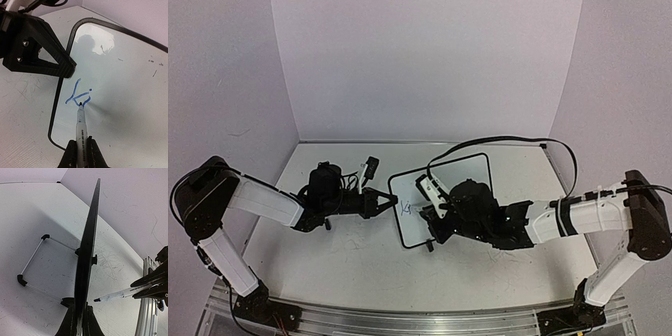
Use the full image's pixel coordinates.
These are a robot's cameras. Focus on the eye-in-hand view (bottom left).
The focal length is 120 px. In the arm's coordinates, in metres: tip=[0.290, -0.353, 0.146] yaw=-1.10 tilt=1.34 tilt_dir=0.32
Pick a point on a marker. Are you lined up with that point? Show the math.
Marker: pixel (119, 294)
Where the gripper would land if lowered vertically: (37, 329)
Gap right in the picture ≈ 0.052 m
Gap up in the picture ≈ 0.027 m
Picture right, in the arm's axes = (cos(yaw), sin(yaw)) = (cos(-1.10), sin(-1.10)) = (0.454, -0.891)
Picture up, in the arm's axes = (-sin(yaw), cos(yaw)) = (0.891, 0.454)
Move = gap right · picture right + gap up · picture up = 0.052 · (0.454, -0.891) + 0.027 · (0.891, 0.454) = (0.048, -0.034) m
New position = tip + move = (0.290, -0.353) + (0.048, -0.034) = (0.338, -0.387) m
Length of the move = √(0.048² + (-0.034)²) = 0.059 m
Lined up (within 0.02 m)? 0.059 ≥ 0.02, so no
